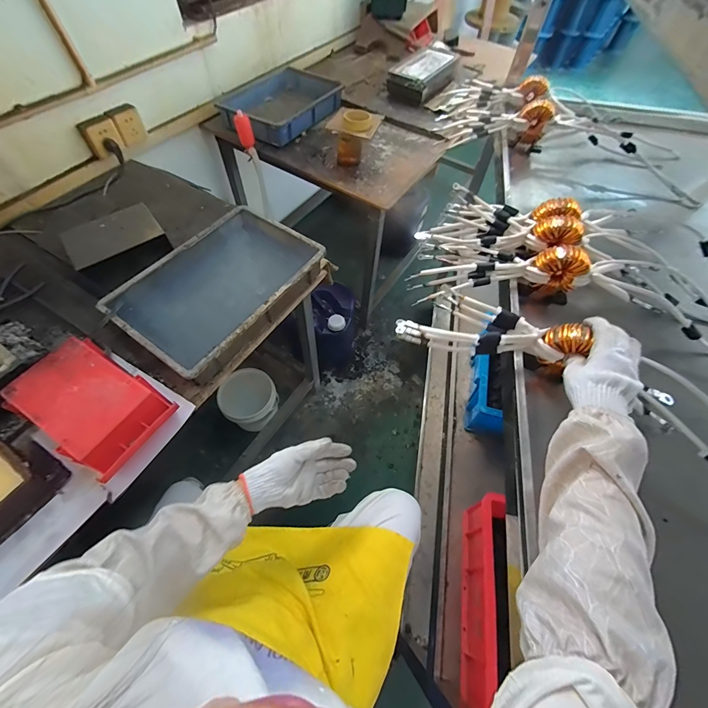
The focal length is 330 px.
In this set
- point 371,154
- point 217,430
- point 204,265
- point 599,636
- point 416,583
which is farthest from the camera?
point 217,430

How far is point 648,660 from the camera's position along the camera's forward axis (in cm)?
22.7

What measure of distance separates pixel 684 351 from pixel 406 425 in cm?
107.5

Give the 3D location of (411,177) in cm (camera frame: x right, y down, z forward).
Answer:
(20.7, -63.0, 117.0)

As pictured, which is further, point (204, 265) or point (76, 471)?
point (204, 265)

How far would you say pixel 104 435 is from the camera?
51.1 centimetres

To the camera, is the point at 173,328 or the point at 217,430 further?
the point at 217,430

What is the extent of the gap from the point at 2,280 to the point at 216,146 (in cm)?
92.6

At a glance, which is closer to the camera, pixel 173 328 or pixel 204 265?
pixel 173 328

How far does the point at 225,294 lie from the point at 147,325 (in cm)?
17.3

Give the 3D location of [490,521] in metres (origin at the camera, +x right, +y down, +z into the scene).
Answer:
(0.276, 0.338, 0.664)

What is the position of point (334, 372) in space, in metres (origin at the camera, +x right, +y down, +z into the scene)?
(-0.099, 0.092, 1.637)

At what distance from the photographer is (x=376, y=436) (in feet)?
4.964

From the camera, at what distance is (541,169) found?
100.9 cm

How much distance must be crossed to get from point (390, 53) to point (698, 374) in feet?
6.389

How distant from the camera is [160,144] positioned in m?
1.212

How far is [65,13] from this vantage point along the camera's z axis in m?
0.865

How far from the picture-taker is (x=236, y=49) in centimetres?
124.3

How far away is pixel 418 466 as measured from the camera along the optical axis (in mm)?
1279

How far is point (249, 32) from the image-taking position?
1.265m

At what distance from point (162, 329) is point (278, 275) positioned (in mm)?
279

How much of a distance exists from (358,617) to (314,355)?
2.936 ft

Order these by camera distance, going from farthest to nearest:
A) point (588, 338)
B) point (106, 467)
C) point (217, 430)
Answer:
point (217, 430)
point (106, 467)
point (588, 338)
